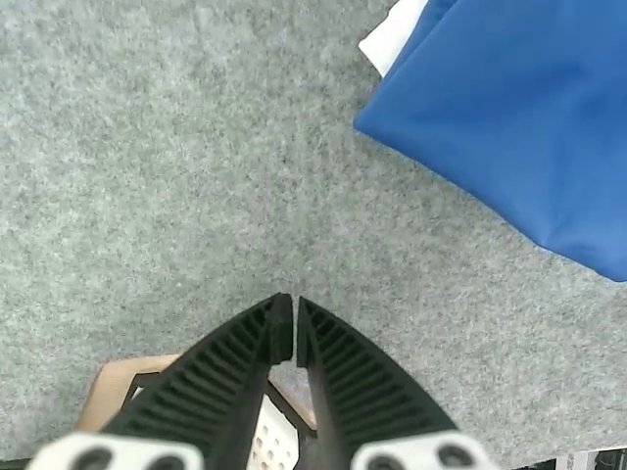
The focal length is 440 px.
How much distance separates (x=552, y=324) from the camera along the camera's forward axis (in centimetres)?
25.5

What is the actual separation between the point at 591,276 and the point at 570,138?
0.323ft

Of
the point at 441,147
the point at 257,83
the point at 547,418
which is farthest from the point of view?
the point at 547,418

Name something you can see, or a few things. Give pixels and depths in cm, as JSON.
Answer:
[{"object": "folded blue shirt", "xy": [519, 128], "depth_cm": 18.7}]

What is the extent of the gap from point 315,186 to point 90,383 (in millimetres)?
171

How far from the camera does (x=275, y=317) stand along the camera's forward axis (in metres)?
0.12

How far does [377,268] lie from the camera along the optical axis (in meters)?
0.24

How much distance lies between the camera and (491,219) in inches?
9.21

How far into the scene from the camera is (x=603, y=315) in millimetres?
255

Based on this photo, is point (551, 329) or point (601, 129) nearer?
point (601, 129)

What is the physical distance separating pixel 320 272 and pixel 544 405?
0.16m

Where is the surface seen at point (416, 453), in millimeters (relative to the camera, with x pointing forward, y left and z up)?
(73, -16, -36)

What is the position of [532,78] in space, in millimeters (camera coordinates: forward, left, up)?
(186, -88, 66)

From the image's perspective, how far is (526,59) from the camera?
0.18m

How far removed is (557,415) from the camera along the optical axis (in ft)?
0.89

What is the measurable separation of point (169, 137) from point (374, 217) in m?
0.11

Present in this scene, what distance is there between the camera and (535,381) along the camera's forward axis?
264 mm

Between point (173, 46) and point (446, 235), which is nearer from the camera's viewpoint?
point (173, 46)
